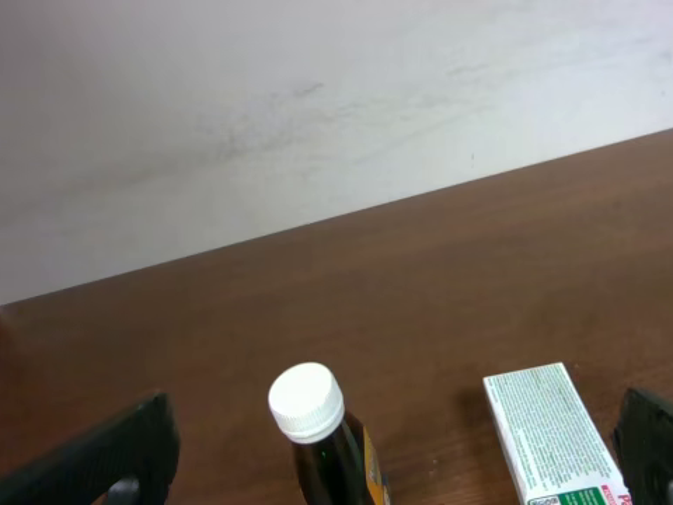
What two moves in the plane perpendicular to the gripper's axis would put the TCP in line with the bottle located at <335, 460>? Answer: 0.026 m left; 0.084 m down
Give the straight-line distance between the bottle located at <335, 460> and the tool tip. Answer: 0.105 m
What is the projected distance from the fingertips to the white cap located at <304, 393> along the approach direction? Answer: 0.061 m
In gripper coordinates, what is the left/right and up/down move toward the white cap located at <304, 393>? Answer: 0.036 m left; 0.052 m down
